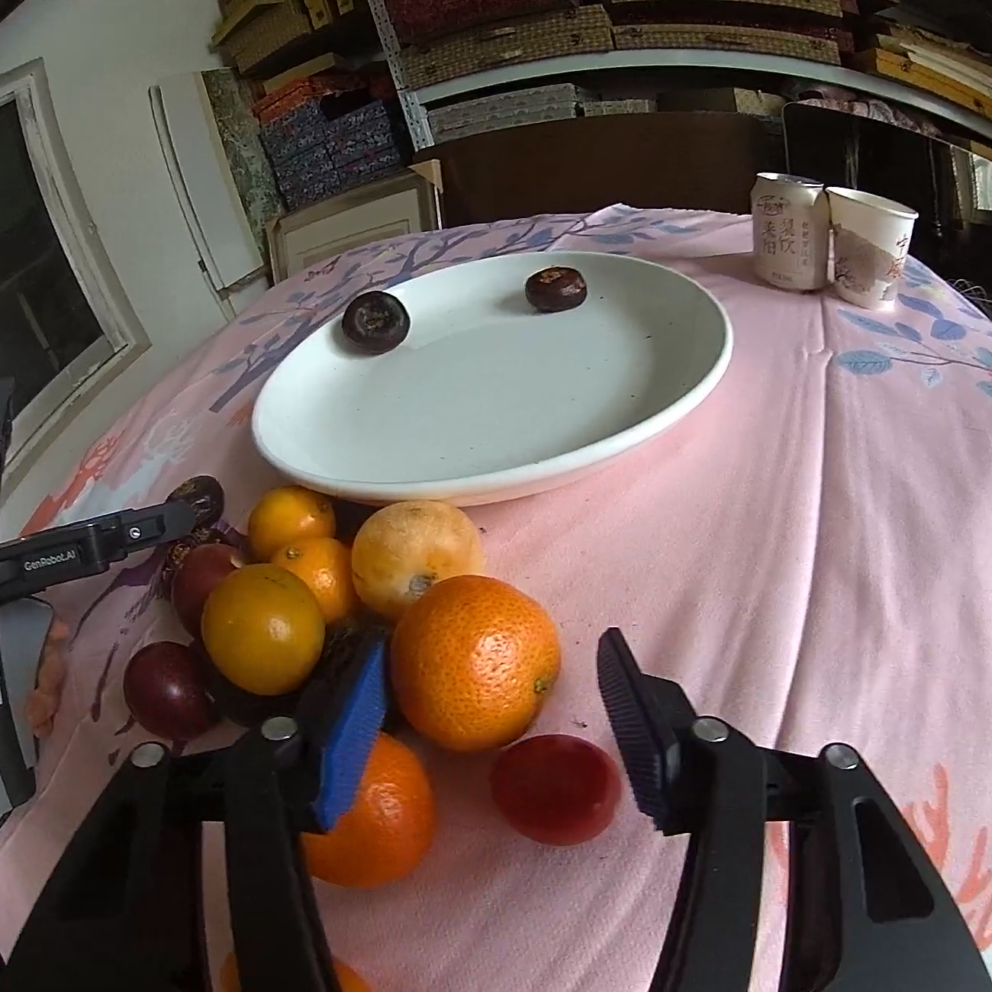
Measured across, the large orange at 475,648 comes to 39 millimetres.
Looking at the red tomato and the white plate, the camera sits closer to the red tomato.
